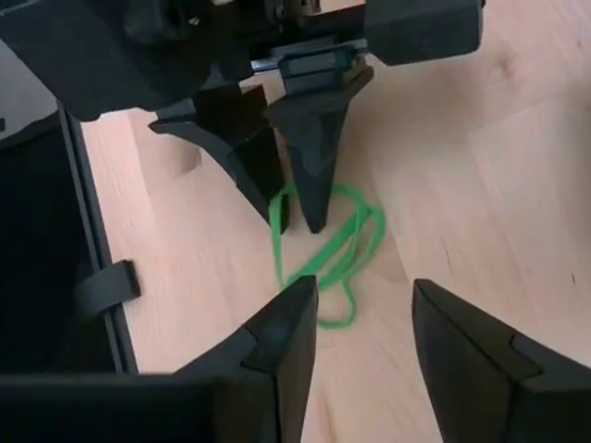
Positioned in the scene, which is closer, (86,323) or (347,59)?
(347,59)

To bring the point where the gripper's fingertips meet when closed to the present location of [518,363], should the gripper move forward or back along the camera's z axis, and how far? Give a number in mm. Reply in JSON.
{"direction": "back", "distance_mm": 48}

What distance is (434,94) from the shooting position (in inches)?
7.22

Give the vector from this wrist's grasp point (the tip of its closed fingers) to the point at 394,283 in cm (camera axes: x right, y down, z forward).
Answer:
(2.7, 1.1, 8.2)

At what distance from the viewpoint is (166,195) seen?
259 mm

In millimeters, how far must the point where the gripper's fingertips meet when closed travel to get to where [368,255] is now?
90

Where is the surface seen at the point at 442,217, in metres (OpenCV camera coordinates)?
(0.068, -0.002, 0.180)

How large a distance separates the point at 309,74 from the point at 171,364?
0.192 m

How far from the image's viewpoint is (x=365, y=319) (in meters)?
0.196

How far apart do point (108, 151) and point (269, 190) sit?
0.141m

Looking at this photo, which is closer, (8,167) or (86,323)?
(86,323)

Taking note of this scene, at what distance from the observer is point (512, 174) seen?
16.6 cm

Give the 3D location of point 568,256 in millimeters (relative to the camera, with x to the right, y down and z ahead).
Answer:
(113, 15, 155)

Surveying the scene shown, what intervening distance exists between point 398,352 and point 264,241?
9.2cm

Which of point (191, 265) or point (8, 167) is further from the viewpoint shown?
point (8, 167)

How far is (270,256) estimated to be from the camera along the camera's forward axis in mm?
222

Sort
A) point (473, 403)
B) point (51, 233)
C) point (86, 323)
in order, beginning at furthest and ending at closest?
point (51, 233)
point (86, 323)
point (473, 403)

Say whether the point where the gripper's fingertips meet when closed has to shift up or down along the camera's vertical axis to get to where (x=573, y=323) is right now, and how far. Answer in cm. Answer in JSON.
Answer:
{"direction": "down", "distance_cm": 2.3}

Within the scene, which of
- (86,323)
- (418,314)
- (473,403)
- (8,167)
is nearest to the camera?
(473,403)

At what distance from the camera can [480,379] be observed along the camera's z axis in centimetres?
6.6

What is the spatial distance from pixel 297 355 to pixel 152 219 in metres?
0.214

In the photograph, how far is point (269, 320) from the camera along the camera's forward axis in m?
0.077

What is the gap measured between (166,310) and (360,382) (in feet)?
0.423

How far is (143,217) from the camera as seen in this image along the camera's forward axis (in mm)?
267

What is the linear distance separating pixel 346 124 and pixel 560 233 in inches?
4.35

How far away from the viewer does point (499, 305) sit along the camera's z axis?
0.167 meters

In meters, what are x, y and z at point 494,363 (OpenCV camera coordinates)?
(0.032, 0.023, 0.062)
